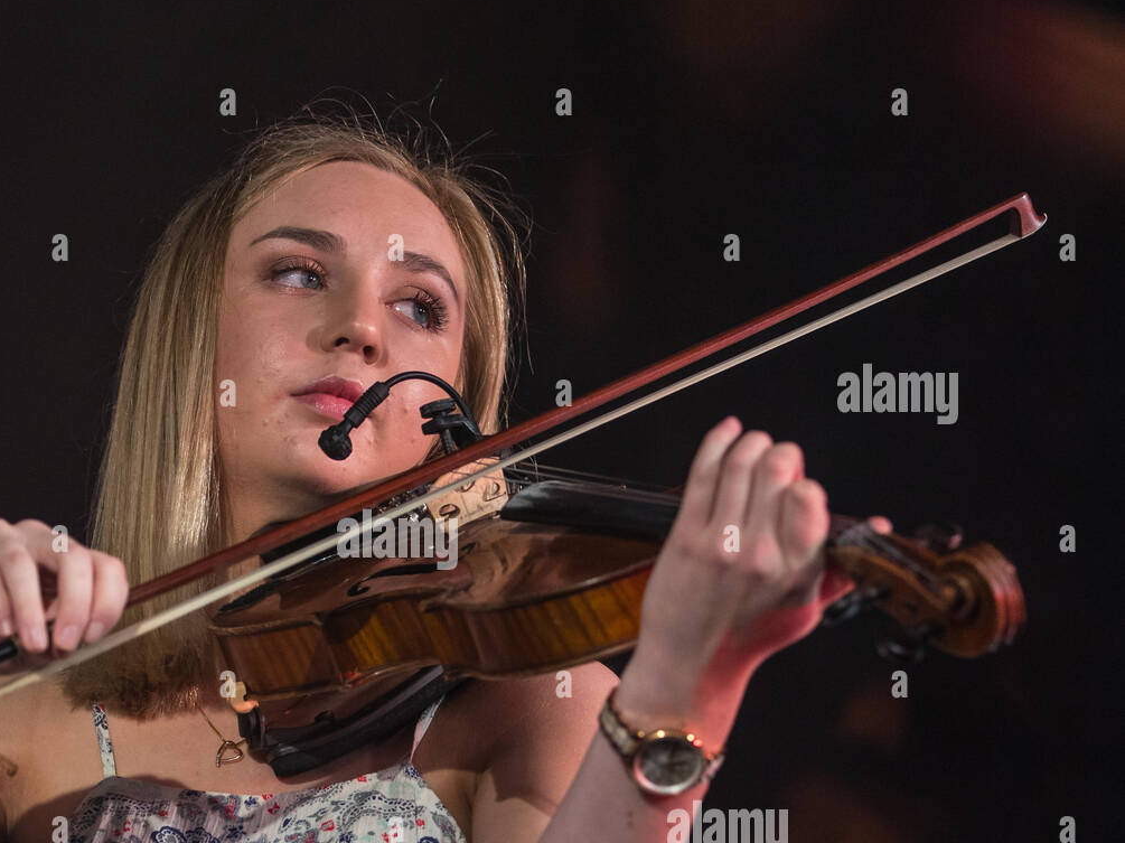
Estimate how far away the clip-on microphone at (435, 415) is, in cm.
139.1
